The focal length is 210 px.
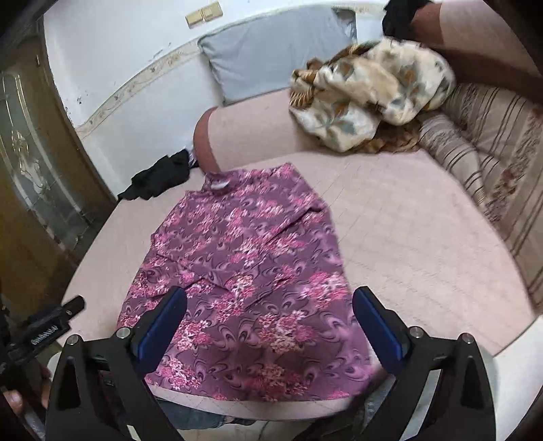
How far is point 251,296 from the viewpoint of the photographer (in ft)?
0.987

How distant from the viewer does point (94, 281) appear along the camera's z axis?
499mm

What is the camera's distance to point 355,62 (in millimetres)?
421

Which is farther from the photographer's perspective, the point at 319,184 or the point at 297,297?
the point at 319,184

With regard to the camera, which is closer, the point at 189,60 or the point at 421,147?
the point at 421,147

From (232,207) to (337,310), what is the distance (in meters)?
0.341

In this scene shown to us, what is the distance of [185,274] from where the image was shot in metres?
0.355

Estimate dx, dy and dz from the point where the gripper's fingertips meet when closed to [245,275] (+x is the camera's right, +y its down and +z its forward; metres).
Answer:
(-0.041, 0.040, 0.200)

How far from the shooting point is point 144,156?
108.9 centimetres

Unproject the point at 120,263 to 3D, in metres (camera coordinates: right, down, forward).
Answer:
(-0.465, 0.109, 0.521)

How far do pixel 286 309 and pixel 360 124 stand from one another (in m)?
0.532

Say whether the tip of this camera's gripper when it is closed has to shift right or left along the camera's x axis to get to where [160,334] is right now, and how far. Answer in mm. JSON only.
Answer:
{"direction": "left", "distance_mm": 52}

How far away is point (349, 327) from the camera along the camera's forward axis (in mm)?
219

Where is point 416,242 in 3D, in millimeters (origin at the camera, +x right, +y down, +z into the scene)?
(262, 25, 309)

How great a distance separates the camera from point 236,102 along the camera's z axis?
762mm

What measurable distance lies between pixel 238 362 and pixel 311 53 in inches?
38.89

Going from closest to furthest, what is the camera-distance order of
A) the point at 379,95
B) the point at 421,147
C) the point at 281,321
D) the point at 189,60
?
1. the point at 281,321
2. the point at 379,95
3. the point at 421,147
4. the point at 189,60

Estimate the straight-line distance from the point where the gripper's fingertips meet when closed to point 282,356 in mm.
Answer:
150

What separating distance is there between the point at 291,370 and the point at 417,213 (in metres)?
0.370

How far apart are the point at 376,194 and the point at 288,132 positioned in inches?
16.01

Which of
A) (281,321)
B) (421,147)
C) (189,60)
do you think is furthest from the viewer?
(189,60)

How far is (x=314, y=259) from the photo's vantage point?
0.315 m

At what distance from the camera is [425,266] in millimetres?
270

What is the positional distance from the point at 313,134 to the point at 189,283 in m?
0.558

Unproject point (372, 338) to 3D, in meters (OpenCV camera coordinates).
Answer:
(0.050, 0.054, 0.082)

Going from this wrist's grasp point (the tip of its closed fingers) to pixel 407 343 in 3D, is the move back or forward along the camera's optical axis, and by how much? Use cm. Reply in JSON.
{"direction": "back", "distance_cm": 7.0}

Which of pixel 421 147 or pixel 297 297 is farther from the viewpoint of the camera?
pixel 421 147
